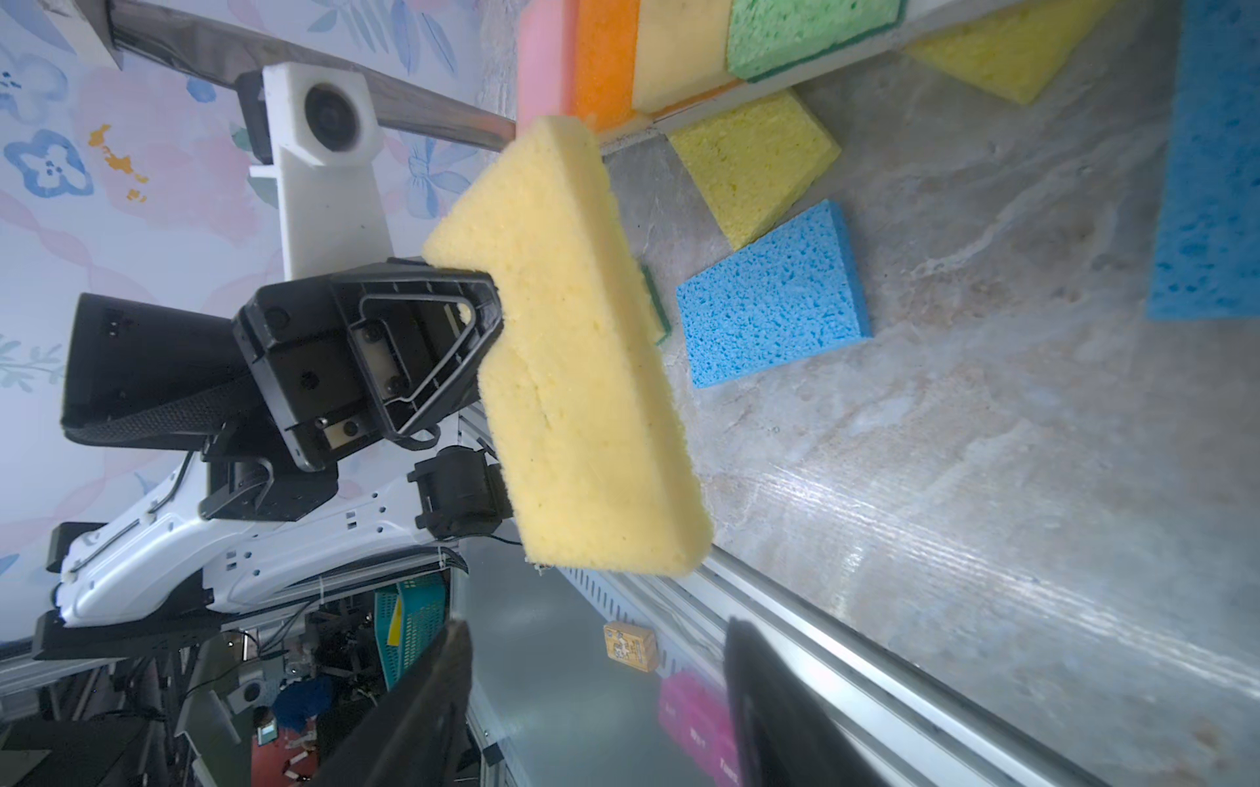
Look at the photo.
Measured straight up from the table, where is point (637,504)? approx. 0.19 meters
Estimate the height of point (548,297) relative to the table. approx. 0.21 meters
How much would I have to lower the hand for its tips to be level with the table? approx. 0.22 meters
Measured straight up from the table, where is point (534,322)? approx. 0.21 meters
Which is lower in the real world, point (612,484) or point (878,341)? point (878,341)
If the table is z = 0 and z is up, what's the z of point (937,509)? approx. 0.00 meters
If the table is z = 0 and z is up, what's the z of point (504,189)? approx. 0.22 meters
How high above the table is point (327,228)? approx. 0.25 meters
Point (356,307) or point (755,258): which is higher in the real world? point (356,307)
